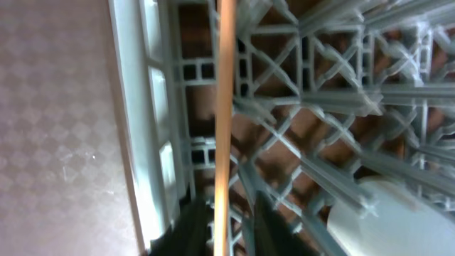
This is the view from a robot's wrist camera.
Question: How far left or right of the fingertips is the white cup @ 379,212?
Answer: For the white cup @ 379,212: 4.2 in to the right.

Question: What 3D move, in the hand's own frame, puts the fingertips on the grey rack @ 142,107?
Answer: In the end effector's own frame, reaching the grey rack @ 142,107 takes a move of 1.3 in to the left, 1.6 in up and 0.5 in forward.

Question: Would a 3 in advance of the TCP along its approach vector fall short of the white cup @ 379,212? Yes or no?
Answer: No

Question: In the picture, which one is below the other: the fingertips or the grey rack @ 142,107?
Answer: In the picture, the fingertips are below the grey rack @ 142,107.

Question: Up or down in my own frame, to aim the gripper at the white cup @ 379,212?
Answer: In the gripper's own frame, pointing straight at the white cup @ 379,212 requires the gripper to move down.

